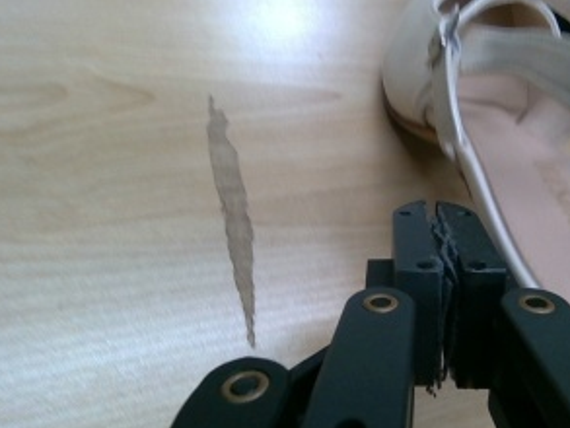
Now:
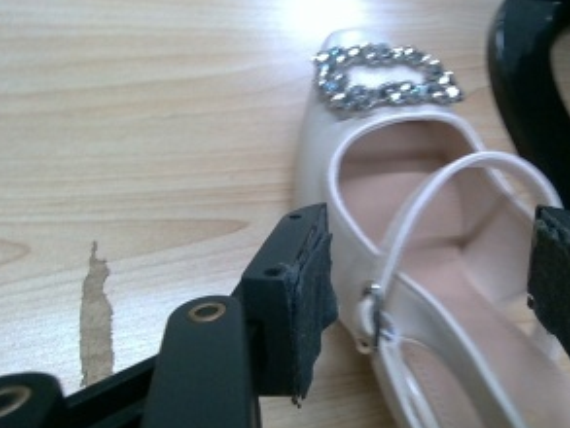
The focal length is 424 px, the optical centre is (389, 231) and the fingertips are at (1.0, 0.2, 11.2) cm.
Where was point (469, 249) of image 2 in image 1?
[525, 119]
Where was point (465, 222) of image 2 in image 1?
[528, 100]
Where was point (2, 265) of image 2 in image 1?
[132, 107]
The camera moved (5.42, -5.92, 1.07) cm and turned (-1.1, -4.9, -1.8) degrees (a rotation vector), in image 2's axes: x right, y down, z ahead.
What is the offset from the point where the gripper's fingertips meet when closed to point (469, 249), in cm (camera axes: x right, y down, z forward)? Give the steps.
Same point in image 1: (525, 119)
Lens distortion: small
Without the rotation = (525, 119) rotated by (1.1, 4.9, 1.8) degrees = (571, 112)
Disparity in y = 112 - 249 = -137 px
Pixels from centre = 112 - 231 = -119 px
Depth = (focal length · move down - pixels from centre · move ahead) / disparity = (424 · (-5.92) - (-119) · 1.07) / (-137) = (-2510.08 - (-127.33)) / (-137) = -2382.75 / (-137) = 17.4 cm
Right of the camera = (x - centre x) · depth / focal length = (469 - 389) · 17.4 / 424 = 3.3 cm
Down from the camera = (y - centre y) · depth / focal length = (249 - 231) · 17.4 / 424 = 0.7 cm
From the fingertips = (right, down, depth) - fingertips = (3.3, 0.7, 17.4) - (1.0, 0.2, 11.2) = (2.3, 0.5, 6.2) cm
Would closing now pinch that exact spot? no
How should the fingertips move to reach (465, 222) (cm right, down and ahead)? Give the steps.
Same point in image 1: (528, 100)
Lens distortion: small
Without the rotation = (528, 100) rotated by (1.1, 4.9, 1.8) degrees = (575, 92)
Disparity in y = 92 - 222 = -130 px
Pixels from centre = 92 - 231 = -139 px
Depth = (focal length · move down - pixels from centre · move ahead) / disparity = (424 · (-5.92) - (-139) · 1.07) / (-130) = (-2510.08 - (-148.73)) / (-130) = -2361.35 / (-130) = 18.2 cm
Right of the camera = (x - centre x) · depth / focal length = (465 - 389) · 18.2 / 424 = 3.3 cm
Down from the camera = (y - centre y) · depth / focal length = (222 - 231) · 18.2 / 424 = -0.4 cm
From the fingertips = (right, down, depth) - fingertips = (3.3, -0.4, 18.2) - (1.0, 0.2, 11.2) = (2.3, -0.6, 7.0) cm
Would closing now pinch that exact spot? no
